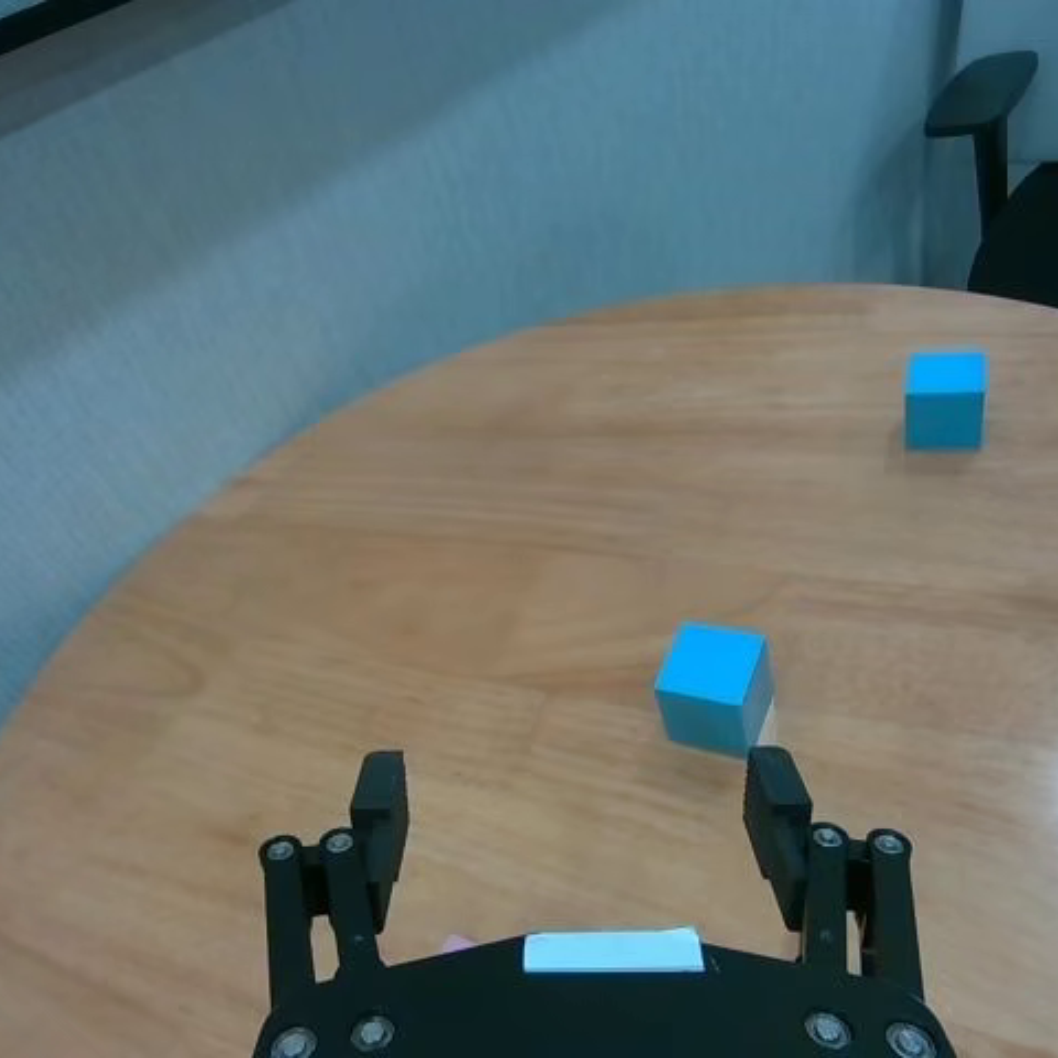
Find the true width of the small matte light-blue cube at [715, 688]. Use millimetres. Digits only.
39

